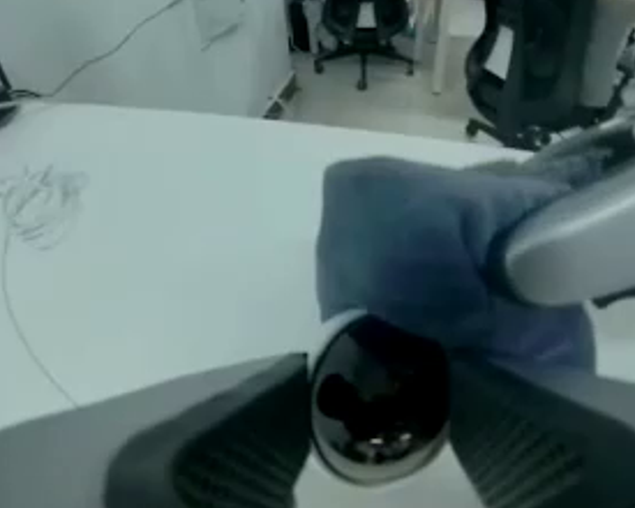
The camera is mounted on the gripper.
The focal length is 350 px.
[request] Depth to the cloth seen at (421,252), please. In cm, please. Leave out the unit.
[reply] 9.1
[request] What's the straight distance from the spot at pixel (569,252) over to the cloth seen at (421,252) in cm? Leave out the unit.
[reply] 4.1
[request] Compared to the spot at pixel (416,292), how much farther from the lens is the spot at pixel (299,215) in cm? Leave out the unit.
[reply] 21.0
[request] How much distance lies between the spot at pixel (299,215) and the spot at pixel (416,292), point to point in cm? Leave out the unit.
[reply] 21.9
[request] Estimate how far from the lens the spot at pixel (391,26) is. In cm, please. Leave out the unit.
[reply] 140.2
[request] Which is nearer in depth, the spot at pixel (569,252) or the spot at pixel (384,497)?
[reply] spot at pixel (569,252)
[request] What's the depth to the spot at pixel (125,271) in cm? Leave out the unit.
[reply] 28.3
